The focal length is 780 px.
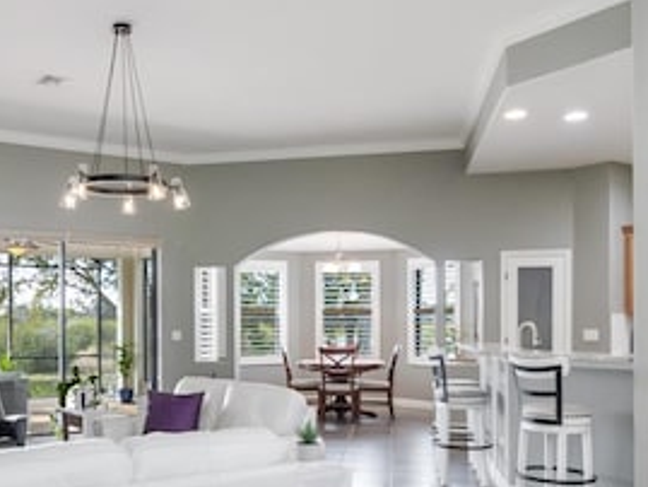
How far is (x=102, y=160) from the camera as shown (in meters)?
8.85

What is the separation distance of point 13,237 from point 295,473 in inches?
249

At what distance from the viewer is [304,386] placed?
10.9 m

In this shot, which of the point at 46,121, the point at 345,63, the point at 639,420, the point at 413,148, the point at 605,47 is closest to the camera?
the point at 639,420

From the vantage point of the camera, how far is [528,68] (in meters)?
5.88

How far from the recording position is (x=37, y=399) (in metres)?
8.50

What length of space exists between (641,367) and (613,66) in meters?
2.10

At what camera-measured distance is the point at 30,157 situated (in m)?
8.33

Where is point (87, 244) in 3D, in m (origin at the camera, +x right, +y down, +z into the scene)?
(-2.71, 0.01, 8.77)

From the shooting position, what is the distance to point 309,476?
133 inches

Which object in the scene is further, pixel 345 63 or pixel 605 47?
pixel 345 63

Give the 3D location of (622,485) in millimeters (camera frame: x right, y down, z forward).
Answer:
(1856, 1541, 5095)

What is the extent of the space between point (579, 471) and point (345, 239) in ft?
24.7

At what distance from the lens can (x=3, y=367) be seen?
25.1 ft

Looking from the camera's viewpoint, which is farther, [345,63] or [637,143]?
[345,63]

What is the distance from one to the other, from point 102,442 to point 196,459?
1.10ft

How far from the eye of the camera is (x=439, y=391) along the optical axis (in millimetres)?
6554

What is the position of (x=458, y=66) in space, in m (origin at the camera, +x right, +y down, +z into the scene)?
(1.01, -1.35, 6.62)

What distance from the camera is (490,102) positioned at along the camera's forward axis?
6.82m

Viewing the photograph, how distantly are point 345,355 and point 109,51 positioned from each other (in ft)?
22.1

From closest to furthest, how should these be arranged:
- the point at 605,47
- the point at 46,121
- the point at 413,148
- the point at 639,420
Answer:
1. the point at 639,420
2. the point at 605,47
3. the point at 46,121
4. the point at 413,148

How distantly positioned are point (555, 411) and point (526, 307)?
13.3 feet

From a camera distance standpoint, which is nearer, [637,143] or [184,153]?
[637,143]
